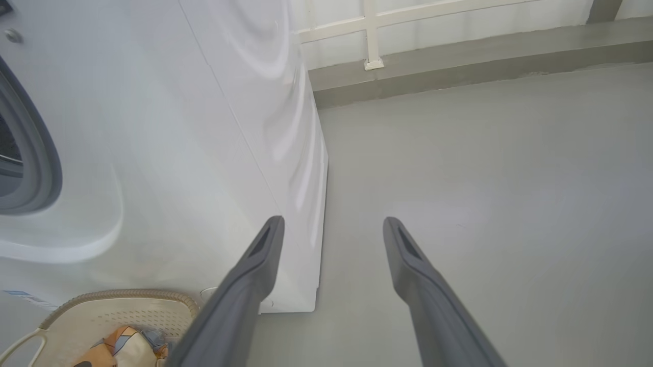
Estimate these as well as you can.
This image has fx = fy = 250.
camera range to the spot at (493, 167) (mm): 608
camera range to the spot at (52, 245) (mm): 334
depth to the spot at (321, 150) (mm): 686
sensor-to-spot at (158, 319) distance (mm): 429
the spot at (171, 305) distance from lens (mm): 379
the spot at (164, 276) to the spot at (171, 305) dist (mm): 60
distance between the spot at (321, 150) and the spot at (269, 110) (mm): 372
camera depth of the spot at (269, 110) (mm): 321
